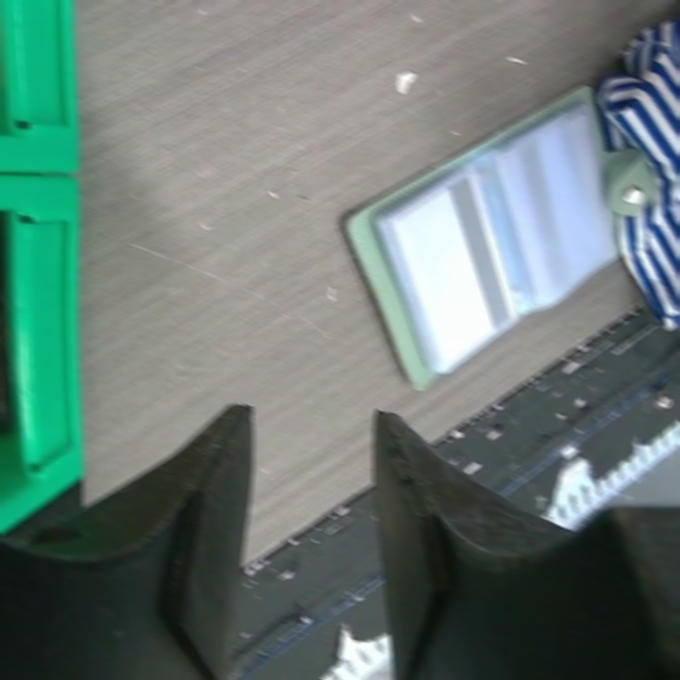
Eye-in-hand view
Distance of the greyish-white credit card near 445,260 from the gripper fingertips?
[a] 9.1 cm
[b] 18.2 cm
b
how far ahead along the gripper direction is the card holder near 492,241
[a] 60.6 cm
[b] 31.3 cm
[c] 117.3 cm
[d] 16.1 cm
d
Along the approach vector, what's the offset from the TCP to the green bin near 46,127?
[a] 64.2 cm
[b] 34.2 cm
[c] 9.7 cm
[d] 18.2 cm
c
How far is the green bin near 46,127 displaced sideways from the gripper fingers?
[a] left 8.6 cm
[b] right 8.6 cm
a
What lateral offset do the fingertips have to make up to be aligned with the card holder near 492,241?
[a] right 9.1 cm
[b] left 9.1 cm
a
